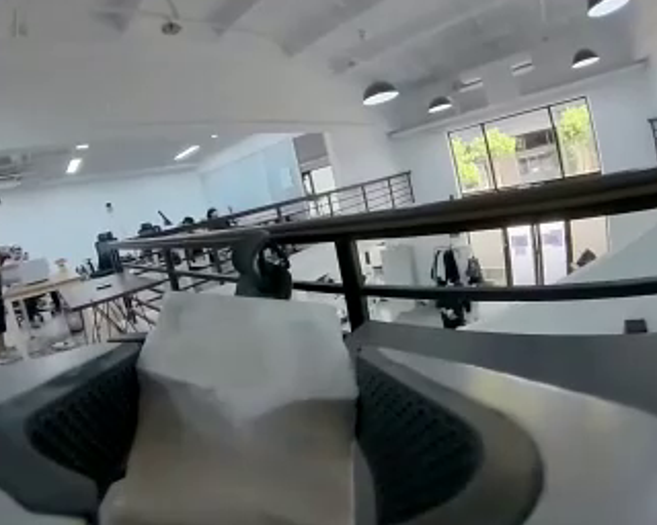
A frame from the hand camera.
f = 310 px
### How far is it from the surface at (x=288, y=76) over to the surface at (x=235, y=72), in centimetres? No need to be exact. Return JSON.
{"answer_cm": 120}

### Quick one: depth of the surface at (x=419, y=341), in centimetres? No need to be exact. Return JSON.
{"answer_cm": 80}

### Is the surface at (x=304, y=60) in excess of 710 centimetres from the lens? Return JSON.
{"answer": false}

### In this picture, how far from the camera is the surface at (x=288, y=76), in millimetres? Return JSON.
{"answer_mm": 4951}

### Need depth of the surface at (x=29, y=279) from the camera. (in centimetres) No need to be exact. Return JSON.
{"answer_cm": 250}

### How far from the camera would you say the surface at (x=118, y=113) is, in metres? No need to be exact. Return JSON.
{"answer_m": 2.81}

